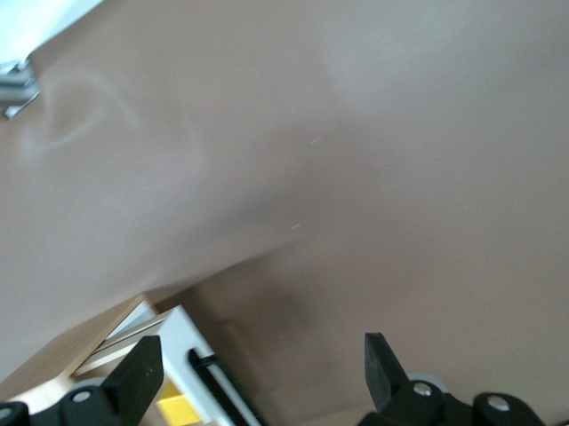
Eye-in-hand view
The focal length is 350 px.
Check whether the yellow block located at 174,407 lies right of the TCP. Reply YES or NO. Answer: NO
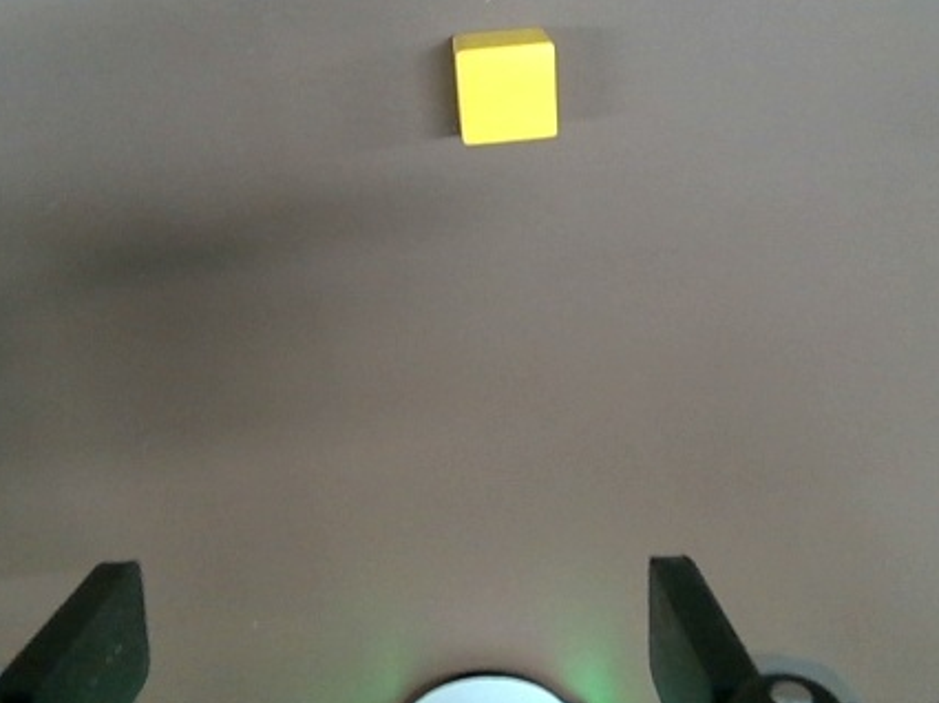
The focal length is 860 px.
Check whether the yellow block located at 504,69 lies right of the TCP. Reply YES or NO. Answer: YES
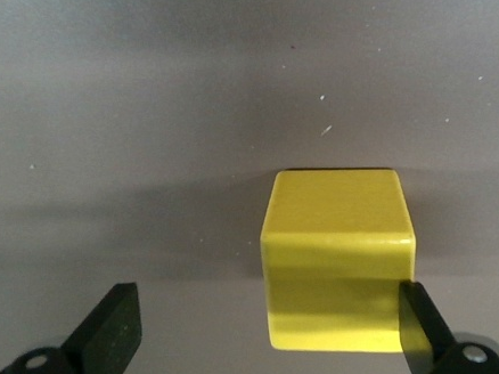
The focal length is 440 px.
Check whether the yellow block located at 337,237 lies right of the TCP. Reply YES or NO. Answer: YES
